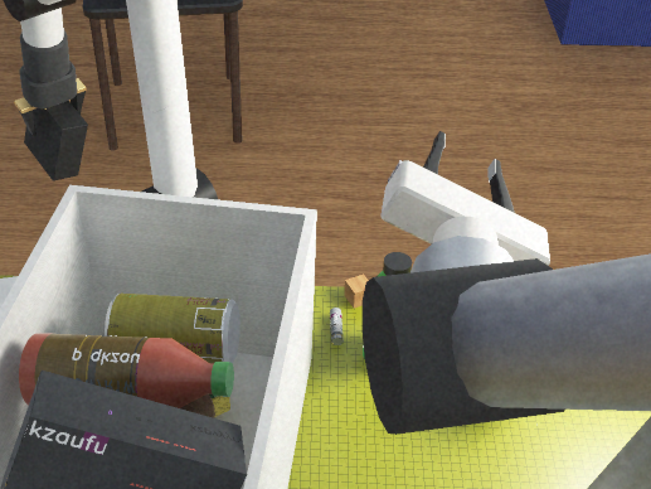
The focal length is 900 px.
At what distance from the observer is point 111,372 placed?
29.58 inches

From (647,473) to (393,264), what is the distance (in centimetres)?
50.5

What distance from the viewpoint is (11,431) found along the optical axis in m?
0.811

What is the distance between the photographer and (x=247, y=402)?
3.238 ft

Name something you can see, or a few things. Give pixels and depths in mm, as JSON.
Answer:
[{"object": "box", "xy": [122, 458], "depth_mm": 633}, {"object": "battery", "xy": [336, 327], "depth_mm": 1066}, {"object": "bottle", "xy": [126, 367], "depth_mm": 751}]

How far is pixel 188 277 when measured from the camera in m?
0.973

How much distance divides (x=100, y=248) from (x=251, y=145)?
1.799 metres

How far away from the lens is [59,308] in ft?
2.957

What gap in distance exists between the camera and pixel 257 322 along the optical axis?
1004 millimetres

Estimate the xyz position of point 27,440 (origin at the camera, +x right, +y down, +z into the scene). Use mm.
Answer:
(-209, 137, 615)

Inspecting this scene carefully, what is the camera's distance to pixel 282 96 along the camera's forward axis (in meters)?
2.953

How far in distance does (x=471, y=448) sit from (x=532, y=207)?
1.671m

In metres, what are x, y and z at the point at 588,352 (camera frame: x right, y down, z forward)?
(0.126, 0.052, 0.439)

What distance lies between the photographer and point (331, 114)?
2880 mm

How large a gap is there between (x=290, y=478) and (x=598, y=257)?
5.456 ft
